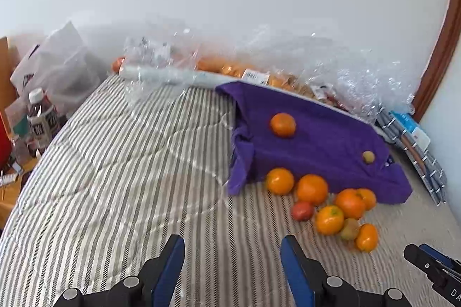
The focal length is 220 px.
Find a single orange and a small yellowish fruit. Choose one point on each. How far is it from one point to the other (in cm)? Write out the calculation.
Single orange: pixel (283, 124), depth ≈ 31.5 cm
Small yellowish fruit: pixel (368, 157), depth ≈ 34.6 cm
Difference across the image ≈ 18.0 cm
Depth difference = 34.6 - 31.5 = 3.1 cm
Straight-line distance = sqrt(difference across the image^2 + depth difference^2) = sqrt(18.0^2 + 3.1^2) = 18.3 cm
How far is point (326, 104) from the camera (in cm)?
45.9
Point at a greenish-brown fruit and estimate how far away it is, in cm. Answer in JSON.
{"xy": [349, 229], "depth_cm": 21.9}
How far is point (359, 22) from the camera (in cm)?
40.3
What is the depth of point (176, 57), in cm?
32.5
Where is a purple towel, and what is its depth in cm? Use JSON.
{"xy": [321, 147], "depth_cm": 33.7}
